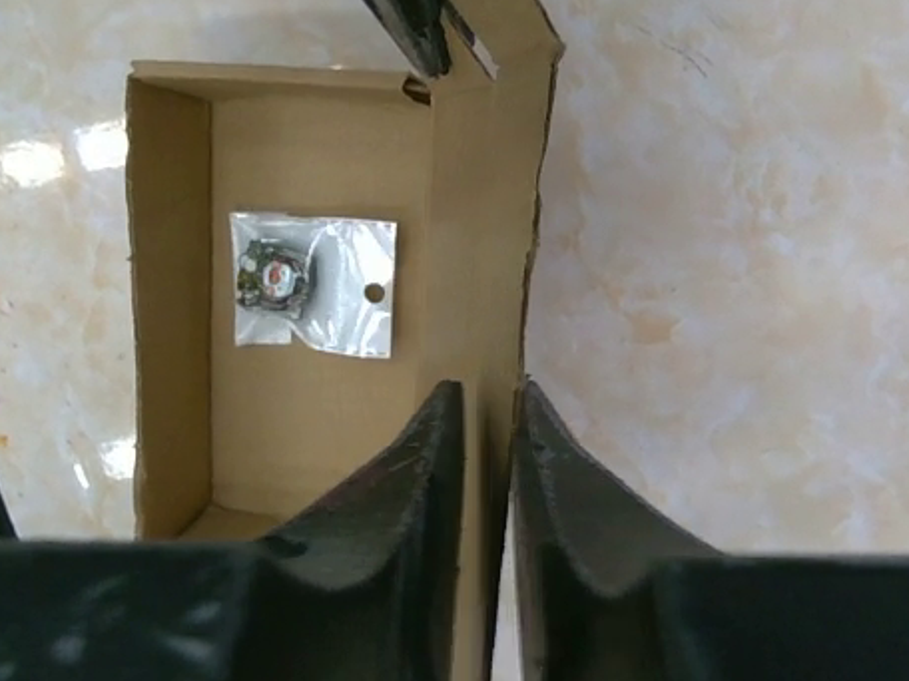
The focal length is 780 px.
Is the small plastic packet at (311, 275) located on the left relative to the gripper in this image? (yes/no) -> yes
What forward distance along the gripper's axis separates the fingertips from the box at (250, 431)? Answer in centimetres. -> about 8.0 centimetres
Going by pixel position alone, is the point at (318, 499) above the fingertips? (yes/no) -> no
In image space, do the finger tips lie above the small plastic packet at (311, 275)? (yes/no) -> no
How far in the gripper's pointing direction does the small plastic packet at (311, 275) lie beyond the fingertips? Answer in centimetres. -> about 11.6 centimetres
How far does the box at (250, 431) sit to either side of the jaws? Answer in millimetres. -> 100 millimetres left
